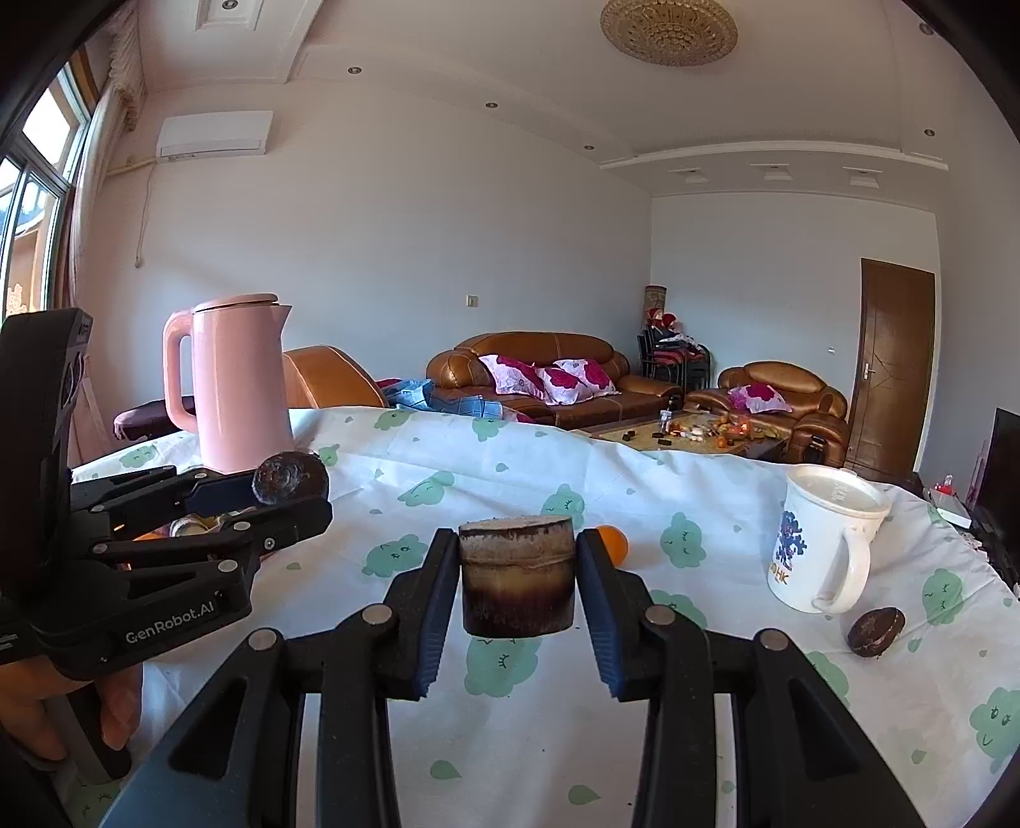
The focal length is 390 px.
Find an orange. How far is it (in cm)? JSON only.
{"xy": [618, 535], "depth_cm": 29.5}
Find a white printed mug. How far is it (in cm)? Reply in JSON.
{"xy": [834, 513], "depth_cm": 19.7}
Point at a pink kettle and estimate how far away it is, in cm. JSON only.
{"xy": [242, 421], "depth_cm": 39.1}
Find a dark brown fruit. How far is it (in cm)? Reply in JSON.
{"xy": [292, 476], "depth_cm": 16.0}
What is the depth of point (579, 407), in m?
2.689
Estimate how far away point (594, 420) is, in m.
2.648
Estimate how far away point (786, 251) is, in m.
3.022
